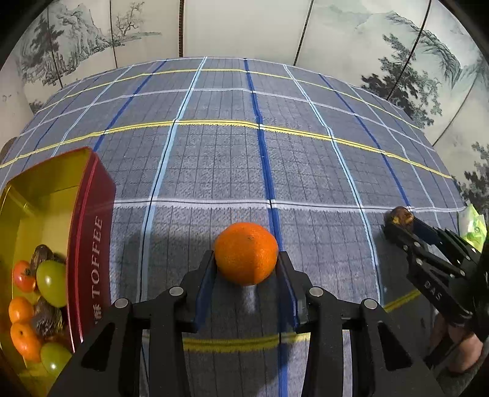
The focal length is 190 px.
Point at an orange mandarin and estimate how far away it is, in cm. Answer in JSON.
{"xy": [246, 252], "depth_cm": 9.7}
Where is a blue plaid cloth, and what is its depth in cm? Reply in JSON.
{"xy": [232, 159], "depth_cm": 18.2}
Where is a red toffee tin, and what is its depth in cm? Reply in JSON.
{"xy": [91, 238], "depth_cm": 9.7}
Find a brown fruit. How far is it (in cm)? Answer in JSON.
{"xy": [401, 216], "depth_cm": 15.0}
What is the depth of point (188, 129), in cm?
19.9
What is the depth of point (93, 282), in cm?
8.6
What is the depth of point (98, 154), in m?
0.168
